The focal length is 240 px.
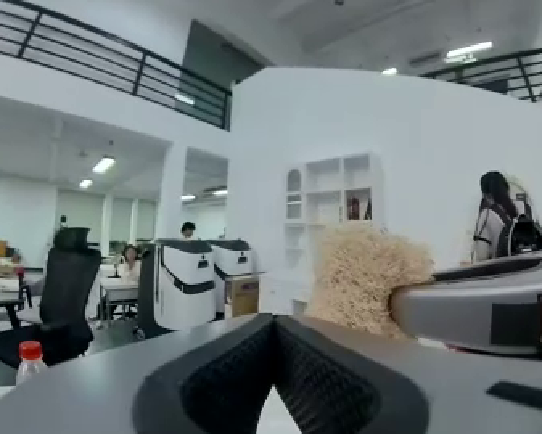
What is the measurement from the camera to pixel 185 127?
310.8cm

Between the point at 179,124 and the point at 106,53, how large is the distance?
1341 millimetres

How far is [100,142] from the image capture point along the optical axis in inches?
120.03

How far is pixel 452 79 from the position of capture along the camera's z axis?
320.3 centimetres

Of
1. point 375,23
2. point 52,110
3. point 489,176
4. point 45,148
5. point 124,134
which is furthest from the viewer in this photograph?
point 375,23

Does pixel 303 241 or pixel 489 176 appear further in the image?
pixel 303 241

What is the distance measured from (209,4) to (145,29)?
1.302m

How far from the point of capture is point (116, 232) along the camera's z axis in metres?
6.047

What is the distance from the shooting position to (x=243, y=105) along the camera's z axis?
3.492 meters

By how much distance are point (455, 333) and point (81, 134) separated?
3.932 metres

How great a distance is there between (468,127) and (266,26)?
4.550 meters

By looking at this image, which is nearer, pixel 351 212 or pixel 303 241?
pixel 351 212

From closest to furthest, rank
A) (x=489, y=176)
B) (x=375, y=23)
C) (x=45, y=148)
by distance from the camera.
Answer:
(x=489, y=176) → (x=45, y=148) → (x=375, y=23)

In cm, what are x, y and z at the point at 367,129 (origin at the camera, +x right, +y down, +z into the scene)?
(95.9, -85.9, 221.8)

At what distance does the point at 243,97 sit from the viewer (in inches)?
138.32

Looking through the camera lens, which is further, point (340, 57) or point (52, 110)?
point (340, 57)

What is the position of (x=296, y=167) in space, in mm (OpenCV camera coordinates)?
(270, -512, 2494)

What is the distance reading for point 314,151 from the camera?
8.528ft

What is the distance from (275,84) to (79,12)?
2835mm

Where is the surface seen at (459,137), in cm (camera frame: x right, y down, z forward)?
(159.0, -64.4, 168.4)

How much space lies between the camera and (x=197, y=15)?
3188 millimetres

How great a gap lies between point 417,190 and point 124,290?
3081 mm

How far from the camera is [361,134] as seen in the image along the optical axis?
7.407 ft
